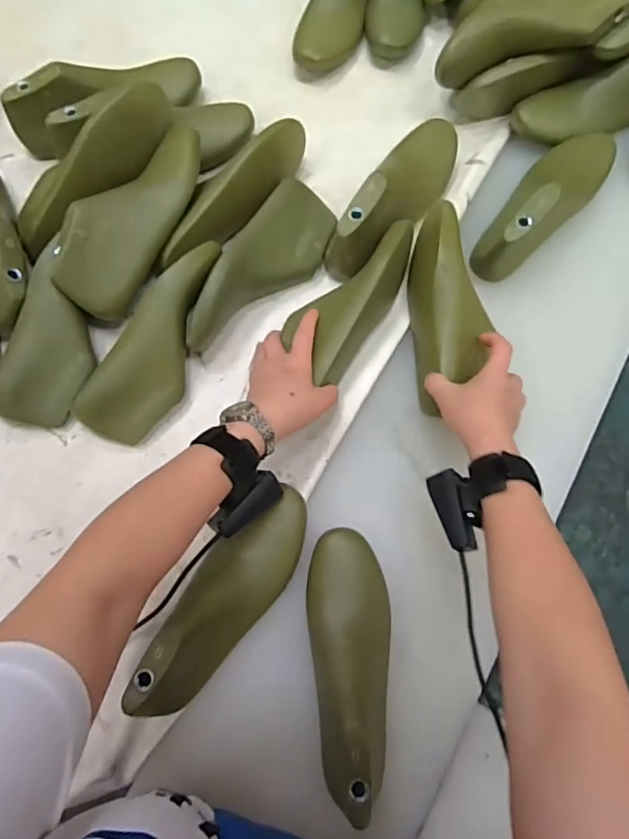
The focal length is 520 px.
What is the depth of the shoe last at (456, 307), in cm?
55.4
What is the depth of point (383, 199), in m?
0.557
